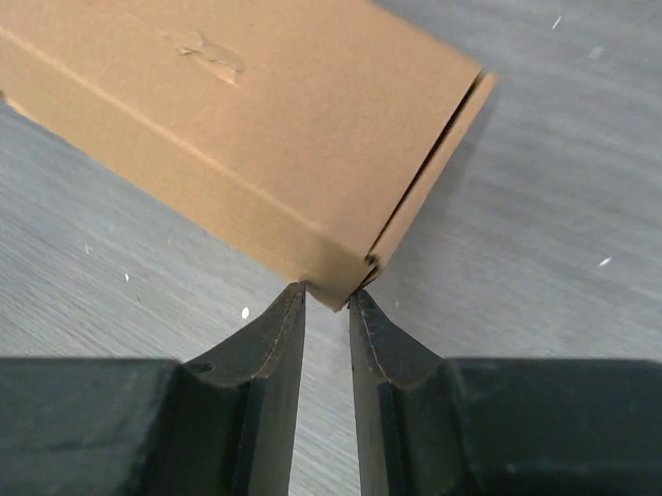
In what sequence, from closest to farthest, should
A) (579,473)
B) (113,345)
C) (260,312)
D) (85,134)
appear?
(579,473), (85,134), (260,312), (113,345)

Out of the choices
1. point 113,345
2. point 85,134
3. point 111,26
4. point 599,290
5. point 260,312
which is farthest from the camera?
point 113,345

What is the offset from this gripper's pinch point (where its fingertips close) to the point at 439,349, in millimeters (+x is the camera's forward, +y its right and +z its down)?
(41, 53, 30)

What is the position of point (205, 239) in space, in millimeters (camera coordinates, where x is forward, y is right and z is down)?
(226, -71, -5)

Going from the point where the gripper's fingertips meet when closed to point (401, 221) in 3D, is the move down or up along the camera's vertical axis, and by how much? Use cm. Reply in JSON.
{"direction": "up", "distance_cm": 2.6}

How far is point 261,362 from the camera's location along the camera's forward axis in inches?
3.16

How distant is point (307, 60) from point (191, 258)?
5.54 inches

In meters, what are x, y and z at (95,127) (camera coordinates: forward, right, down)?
(0.137, -0.081, -0.041)

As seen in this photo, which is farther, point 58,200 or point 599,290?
point 58,200

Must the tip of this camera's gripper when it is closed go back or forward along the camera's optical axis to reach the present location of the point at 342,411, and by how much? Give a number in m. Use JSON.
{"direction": "forward", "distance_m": 0.054}

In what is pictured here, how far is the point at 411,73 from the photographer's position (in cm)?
12.9

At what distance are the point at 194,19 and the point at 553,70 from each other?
151 millimetres

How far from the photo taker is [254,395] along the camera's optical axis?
61mm

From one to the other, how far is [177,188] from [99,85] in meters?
0.04

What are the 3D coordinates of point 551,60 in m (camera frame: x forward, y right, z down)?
(0.178, 0.097, -0.083)

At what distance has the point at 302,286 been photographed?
0.15 meters

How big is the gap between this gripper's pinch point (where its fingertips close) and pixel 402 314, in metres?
0.06

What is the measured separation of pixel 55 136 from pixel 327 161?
0.748ft

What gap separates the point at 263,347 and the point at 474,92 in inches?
4.16

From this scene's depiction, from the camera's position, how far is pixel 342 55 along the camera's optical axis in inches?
5.02

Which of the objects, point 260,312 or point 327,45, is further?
point 260,312

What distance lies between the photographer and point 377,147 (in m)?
0.12

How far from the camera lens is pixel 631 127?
0.17m

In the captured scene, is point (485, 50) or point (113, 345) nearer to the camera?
point (485, 50)

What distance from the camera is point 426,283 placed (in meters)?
0.19

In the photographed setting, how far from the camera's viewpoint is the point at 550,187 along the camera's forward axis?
17.8cm

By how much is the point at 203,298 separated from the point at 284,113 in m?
0.14
